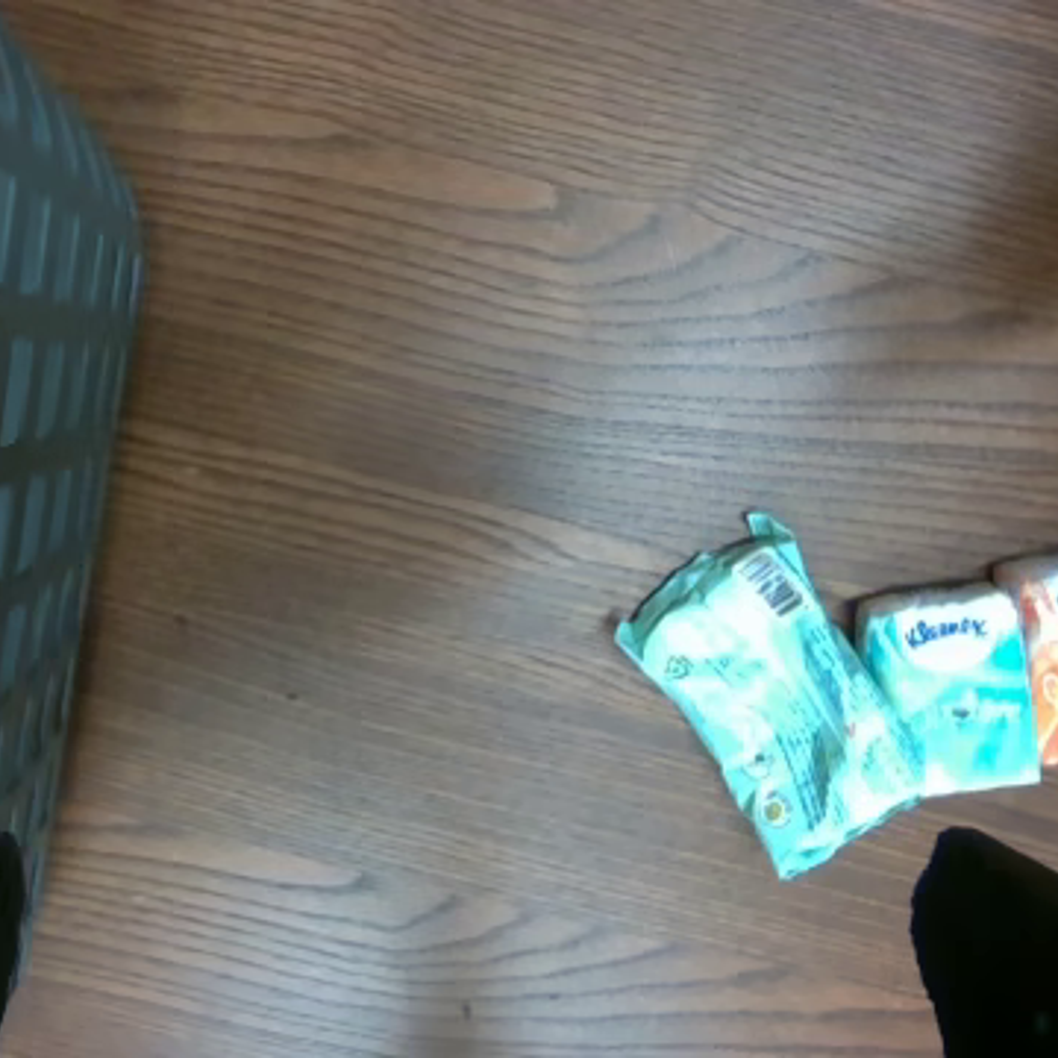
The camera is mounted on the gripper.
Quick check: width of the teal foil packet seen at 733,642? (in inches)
2.5 in

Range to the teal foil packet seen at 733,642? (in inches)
14.1 in

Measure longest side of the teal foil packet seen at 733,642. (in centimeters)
11.6 cm

